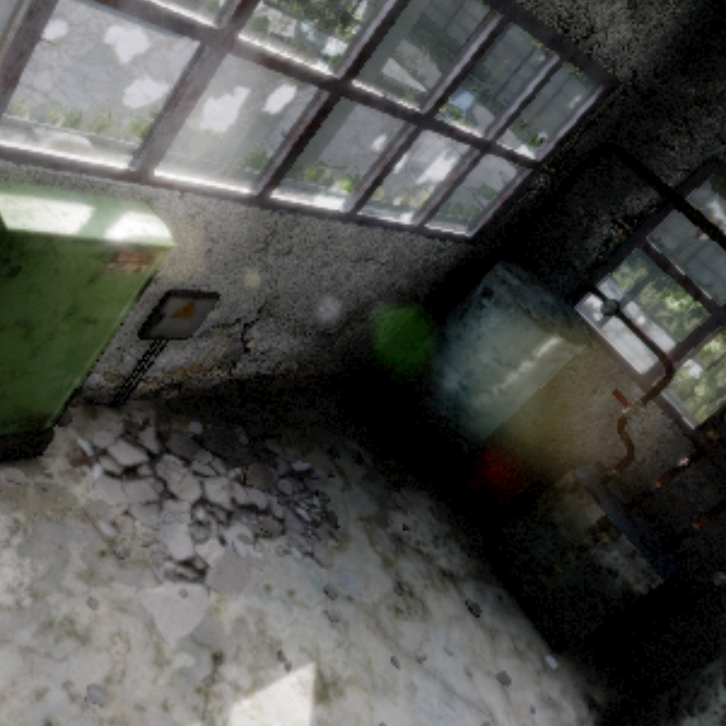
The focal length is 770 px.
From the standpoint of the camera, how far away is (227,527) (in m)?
7.43

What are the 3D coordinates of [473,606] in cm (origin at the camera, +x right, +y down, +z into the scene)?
(117, 266, 910)

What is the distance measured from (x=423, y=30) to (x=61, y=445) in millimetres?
47327

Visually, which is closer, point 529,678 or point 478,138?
point 478,138

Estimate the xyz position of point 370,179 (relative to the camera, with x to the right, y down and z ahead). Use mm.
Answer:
(36, -1795, 7349)

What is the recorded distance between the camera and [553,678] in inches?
362

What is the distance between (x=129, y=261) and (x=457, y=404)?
532cm

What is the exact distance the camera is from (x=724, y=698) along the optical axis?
802cm

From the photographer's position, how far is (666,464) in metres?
9.70

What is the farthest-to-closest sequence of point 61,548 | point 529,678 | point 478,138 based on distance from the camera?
point 529,678, point 478,138, point 61,548

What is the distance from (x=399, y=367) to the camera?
1059 centimetres

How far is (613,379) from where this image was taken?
9977 millimetres

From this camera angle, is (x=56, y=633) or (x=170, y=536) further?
(x=170, y=536)

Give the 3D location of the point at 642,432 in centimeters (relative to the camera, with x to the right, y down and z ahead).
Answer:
(330, 78, 983)

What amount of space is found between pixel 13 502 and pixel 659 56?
8114 mm

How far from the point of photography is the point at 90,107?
39.5 ft

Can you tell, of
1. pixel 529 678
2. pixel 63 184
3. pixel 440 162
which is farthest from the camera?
pixel 440 162

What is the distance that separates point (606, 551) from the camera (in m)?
9.12

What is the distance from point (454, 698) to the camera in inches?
312

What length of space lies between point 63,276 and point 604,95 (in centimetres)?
655

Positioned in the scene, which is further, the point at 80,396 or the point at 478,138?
the point at 478,138

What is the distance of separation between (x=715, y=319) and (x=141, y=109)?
980 cm

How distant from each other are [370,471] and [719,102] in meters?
5.94
